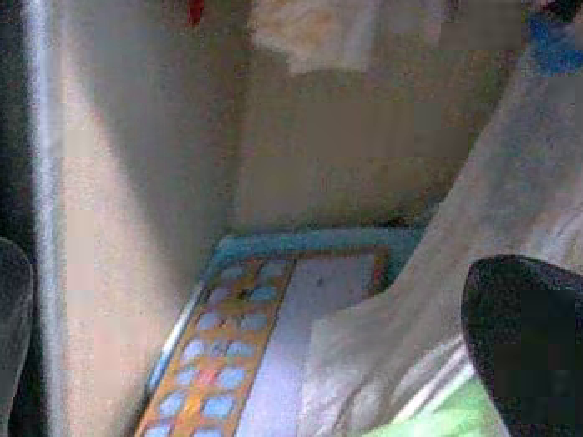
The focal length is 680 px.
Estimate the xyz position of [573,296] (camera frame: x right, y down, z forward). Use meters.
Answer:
(0.032, 0.009, 0.083)

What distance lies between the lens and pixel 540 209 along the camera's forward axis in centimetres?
41.4

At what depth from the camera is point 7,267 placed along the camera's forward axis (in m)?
0.087

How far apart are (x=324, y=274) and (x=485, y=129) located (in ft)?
0.845

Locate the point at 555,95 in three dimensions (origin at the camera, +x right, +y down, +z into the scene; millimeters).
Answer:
(168, -79, 463)

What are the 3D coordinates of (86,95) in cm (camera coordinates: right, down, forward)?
(-14.4, -8.6, 46.4)

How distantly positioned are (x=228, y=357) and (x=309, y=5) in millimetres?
361

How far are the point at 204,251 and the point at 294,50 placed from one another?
327 millimetres

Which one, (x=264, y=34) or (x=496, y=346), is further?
(x=264, y=34)

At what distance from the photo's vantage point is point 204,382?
2.186 ft

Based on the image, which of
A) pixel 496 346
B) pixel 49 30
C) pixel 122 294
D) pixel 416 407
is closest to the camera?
pixel 496 346

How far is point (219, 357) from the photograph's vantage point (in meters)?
0.690

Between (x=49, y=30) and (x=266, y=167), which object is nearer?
(x=49, y=30)

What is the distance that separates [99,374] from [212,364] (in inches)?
5.07

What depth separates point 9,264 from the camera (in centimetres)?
8.8

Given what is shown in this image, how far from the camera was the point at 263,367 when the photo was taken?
0.663m

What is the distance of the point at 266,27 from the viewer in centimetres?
50.2

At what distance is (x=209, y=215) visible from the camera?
759 mm

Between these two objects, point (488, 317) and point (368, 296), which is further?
point (368, 296)

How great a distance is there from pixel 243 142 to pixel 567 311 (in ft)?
2.365

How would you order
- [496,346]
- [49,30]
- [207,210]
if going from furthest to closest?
[207,210], [49,30], [496,346]

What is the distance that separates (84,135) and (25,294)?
1.331 ft

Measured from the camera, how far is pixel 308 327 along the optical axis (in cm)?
69.1
